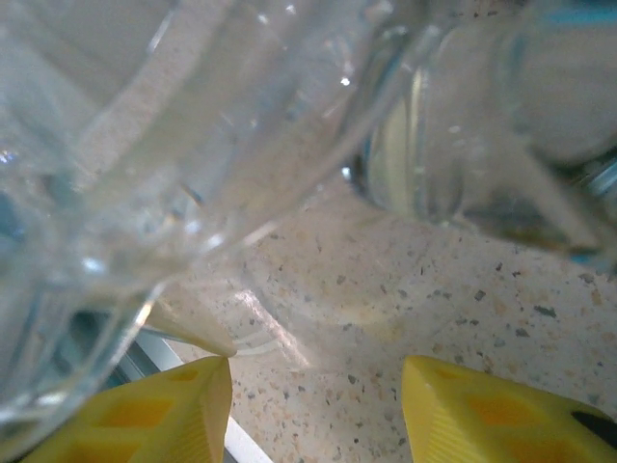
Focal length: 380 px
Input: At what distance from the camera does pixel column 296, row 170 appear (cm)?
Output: It's about 15.9 cm away.
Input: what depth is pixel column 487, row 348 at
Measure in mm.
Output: The depth is 113 mm.
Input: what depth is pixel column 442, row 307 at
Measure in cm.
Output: 12.0 cm or so.
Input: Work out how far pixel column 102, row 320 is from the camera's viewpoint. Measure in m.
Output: It's 0.197 m away.
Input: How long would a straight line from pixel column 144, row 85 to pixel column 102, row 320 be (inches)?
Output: Roughly 5.2 in.
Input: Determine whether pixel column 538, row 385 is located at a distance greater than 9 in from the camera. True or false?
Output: false
